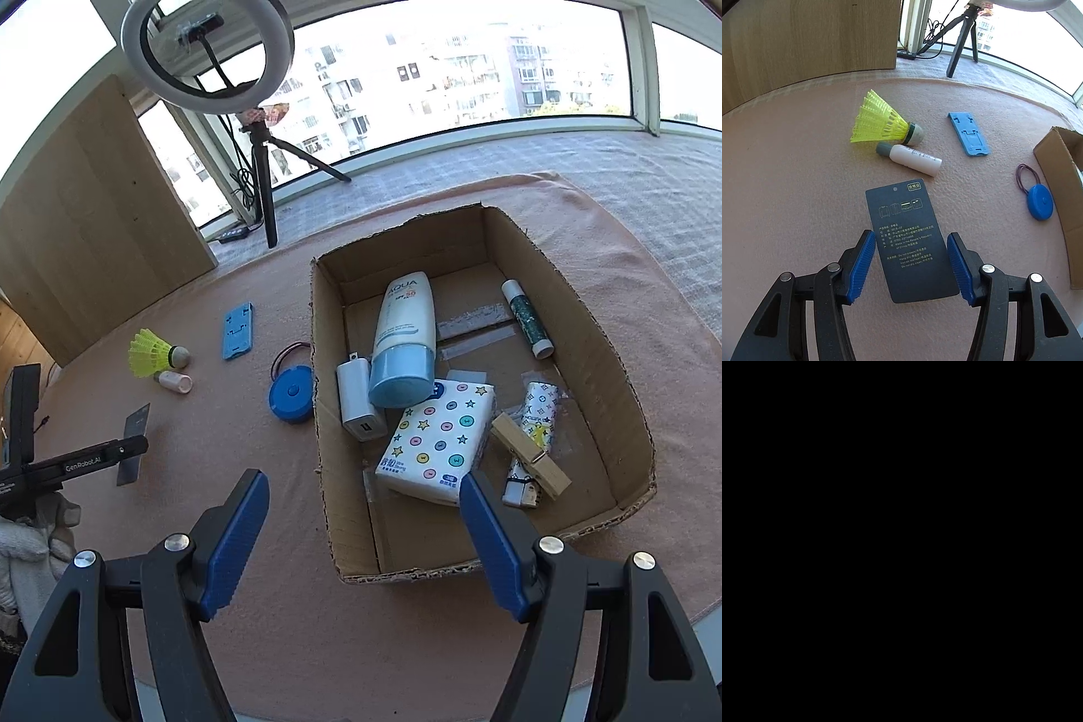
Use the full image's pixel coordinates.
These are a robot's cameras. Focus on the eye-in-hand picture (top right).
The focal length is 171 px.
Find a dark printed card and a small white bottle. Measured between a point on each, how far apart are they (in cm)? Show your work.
Dark printed card: pixel (910, 239), depth ≈ 12.2 cm
Small white bottle: pixel (910, 158), depth ≈ 17.5 cm
Gap across the image ≈ 6.8 cm
Depth gap = 17.5 - 12.2 = 5.3 cm
Total distance = √(gap across the image² + depth gap²) = √(6.8² + 5.3²) = 8.6 cm
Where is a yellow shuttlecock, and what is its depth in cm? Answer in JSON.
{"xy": [880, 122], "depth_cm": 16.2}
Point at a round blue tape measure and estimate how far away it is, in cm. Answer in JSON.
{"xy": [1040, 202], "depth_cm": 17.8}
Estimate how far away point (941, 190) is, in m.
0.18
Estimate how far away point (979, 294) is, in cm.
6.2
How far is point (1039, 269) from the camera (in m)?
0.15
